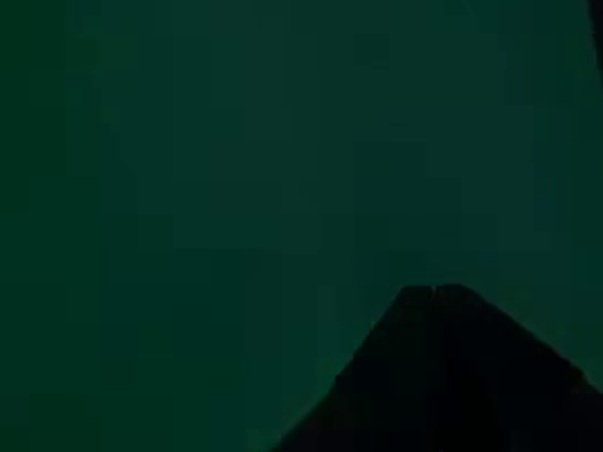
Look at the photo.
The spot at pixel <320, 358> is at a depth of 30.1 centimeters.
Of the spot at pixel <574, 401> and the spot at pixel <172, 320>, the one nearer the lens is the spot at pixel <574, 401>.
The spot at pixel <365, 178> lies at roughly 30.8 centimeters from the camera.
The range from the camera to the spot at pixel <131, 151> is 30.1 centimeters.
